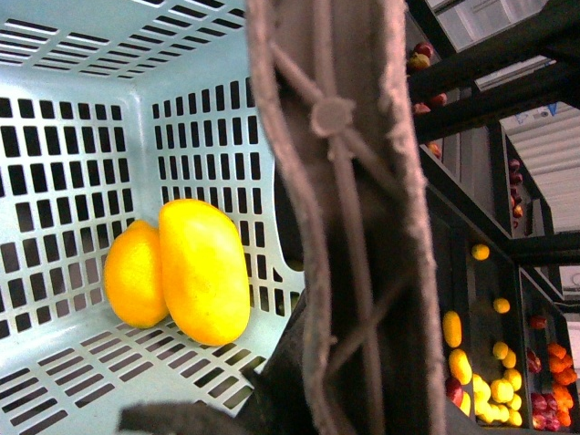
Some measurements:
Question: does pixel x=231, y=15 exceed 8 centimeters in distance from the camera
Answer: Yes

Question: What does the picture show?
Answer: Two yellow fruits sit in a pale blue-green slotted basket behind a blurry gripper part, with more colorful fruit in dark bins on the right.

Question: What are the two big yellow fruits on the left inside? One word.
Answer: Basket

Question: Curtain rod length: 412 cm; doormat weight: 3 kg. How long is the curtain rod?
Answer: The curtain rod is 412 cm long.

